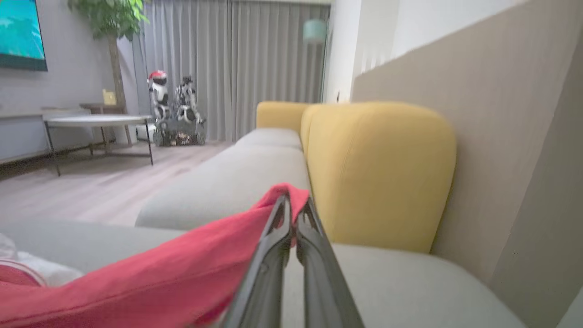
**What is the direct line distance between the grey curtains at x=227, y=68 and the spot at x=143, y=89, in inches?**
54.5

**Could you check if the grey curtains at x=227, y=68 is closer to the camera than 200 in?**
yes

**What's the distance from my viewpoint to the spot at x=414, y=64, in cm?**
82.2

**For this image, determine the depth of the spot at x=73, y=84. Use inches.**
95.4

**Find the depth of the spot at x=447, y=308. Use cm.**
34.7

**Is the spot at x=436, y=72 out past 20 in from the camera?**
yes

